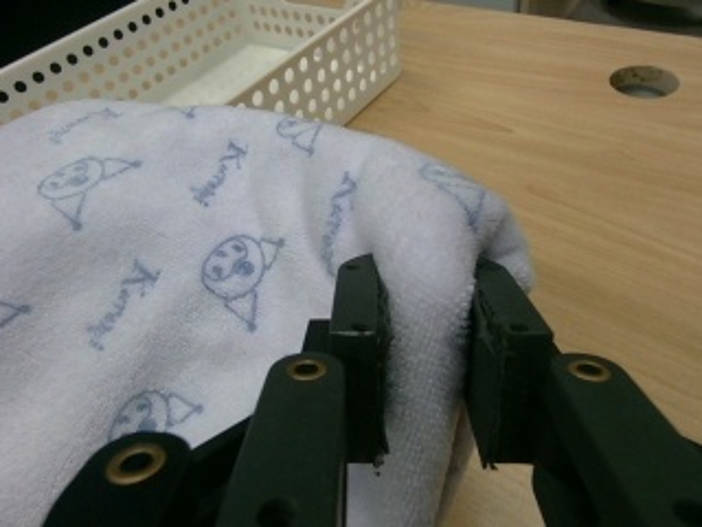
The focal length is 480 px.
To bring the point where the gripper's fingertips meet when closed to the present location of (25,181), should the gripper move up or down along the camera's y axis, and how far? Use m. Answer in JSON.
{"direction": "up", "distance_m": 0.030}

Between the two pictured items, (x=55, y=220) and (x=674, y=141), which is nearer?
(x=55, y=220)

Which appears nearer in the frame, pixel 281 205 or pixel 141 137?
pixel 281 205

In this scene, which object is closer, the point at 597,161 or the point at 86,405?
the point at 86,405

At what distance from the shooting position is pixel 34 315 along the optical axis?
11.7cm

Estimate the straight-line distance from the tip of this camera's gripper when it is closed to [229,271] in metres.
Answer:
0.05

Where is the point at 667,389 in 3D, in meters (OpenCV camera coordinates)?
(0.141, 0.056, 0.203)

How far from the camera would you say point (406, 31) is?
0.48 metres

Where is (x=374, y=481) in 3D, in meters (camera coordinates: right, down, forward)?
(0.004, 0.040, 0.086)

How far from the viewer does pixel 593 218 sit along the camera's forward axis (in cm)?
27.5

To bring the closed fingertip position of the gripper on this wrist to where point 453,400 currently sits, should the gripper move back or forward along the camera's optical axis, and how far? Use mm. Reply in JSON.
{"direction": "back", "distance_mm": 23}

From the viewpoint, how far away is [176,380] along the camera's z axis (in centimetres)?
10.8

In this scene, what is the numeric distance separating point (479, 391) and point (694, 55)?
431mm

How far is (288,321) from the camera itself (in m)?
0.11

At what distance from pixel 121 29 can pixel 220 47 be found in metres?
0.10

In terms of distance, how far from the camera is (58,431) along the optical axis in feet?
0.34

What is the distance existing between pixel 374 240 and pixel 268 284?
31 millimetres

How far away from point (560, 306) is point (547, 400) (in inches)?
7.40

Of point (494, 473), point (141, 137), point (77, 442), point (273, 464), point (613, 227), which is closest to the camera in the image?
point (273, 464)

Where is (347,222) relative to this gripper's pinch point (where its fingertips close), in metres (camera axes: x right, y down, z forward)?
(-0.016, -0.016, 0.007)

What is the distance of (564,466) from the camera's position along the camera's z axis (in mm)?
66

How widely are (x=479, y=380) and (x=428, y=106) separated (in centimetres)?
33.6

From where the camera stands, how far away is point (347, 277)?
9.1cm

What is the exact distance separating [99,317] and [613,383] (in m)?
0.11

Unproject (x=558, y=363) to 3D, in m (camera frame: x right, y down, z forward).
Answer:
(0.031, 0.015, 0.070)

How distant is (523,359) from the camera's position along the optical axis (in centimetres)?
7.2

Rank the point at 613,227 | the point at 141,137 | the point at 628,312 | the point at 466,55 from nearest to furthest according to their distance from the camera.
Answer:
the point at 141,137, the point at 628,312, the point at 613,227, the point at 466,55
